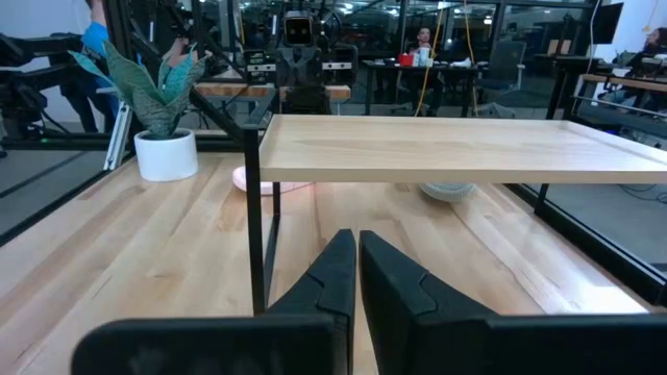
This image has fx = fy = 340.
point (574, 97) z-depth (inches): 134
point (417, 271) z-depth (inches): 3
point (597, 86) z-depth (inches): 129
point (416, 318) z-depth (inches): 2
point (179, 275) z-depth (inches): 14
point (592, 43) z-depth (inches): 134
